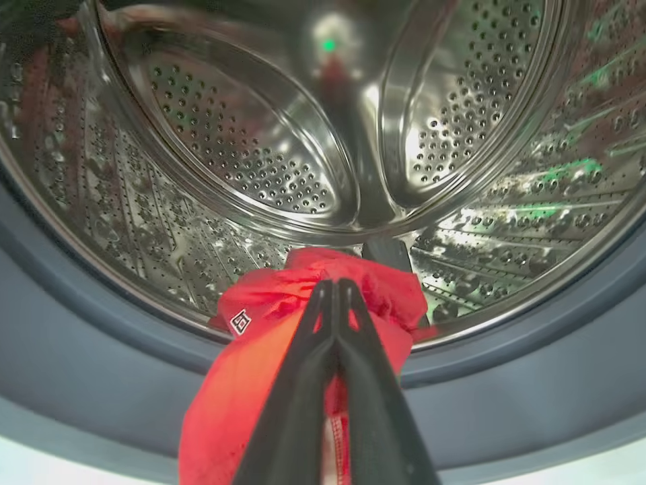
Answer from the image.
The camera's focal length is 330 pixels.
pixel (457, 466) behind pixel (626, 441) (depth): 1.4 inches
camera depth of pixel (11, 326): 5.6 inches
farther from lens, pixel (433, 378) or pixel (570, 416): Pixel (433, 378)
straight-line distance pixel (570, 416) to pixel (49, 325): 9.8 inches
